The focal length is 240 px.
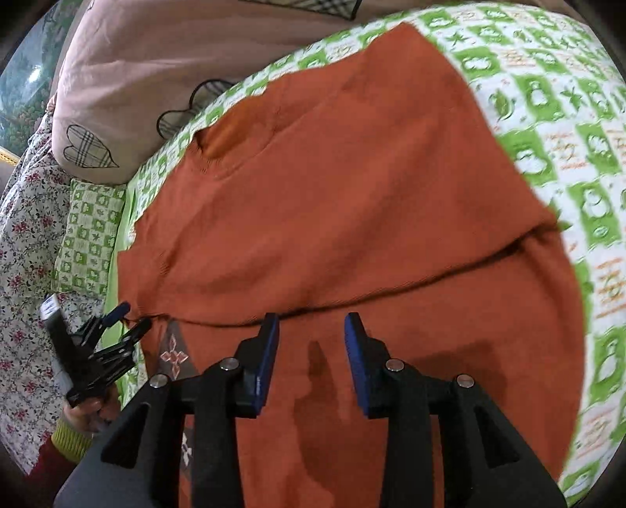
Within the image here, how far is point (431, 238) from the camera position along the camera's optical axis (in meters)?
0.121

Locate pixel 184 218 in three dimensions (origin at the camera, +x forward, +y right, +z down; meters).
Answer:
(0.277, -0.164, -0.051)

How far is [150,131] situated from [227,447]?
514mm

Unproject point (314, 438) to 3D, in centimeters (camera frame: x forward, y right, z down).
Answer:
(13.5, 0.2, 12.7)

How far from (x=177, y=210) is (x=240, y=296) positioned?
7.20 inches

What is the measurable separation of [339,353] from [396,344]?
0.038 meters

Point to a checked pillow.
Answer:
(88,238)

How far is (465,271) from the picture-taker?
0.363 ft

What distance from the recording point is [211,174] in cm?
25.5

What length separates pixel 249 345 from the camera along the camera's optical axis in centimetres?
9.2

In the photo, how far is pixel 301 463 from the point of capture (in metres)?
0.131

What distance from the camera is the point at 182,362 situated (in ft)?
0.768

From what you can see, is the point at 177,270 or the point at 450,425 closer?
the point at 450,425

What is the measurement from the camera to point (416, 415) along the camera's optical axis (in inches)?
2.04

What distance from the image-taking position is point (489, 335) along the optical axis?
93mm

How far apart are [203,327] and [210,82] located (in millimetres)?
345

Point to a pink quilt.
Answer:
(176, 51)

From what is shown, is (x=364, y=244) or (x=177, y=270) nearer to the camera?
(x=364, y=244)

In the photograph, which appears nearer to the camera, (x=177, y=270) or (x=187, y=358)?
(x=187, y=358)
